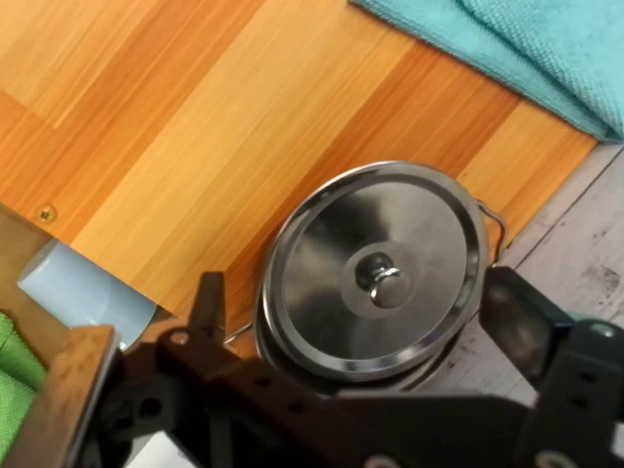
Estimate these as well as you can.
Tell me the distance between the camera and the surface at (88,31). (Unit: inches) Answer in a sentence. In camera coordinates, the surface at (88,31) has a depth of 6.6 inches.
What distance is the lid near (327,325) from the camera at? (Unit: inches) Answer in a sentence. Measured from the camera, the lid near (327,325) is 8.1 inches away.
Estimate the true distance between the surface at (494,346) and the lid near (327,325). (Unit: inches) Answer in a sentence. The distance from the surface at (494,346) to the lid near (327,325) is 3.1 inches.
